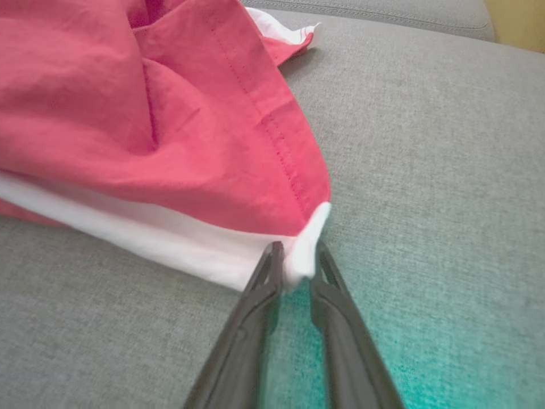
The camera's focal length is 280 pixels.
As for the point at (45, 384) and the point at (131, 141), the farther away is the point at (131, 141).
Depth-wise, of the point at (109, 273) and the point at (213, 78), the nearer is the point at (109, 273).
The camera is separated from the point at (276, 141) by 13cm.
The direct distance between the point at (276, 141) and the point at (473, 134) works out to 11cm.
